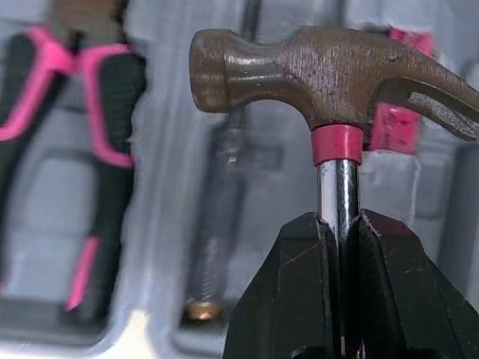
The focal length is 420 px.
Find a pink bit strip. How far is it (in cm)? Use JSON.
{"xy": [53, 58], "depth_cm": 14.5}
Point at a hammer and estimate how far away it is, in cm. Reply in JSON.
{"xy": [331, 72], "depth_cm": 9.6}
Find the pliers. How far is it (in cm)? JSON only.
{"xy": [78, 40], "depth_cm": 14.7}
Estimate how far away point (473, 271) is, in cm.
15.6
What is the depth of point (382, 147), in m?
0.155
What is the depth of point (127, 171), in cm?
14.8
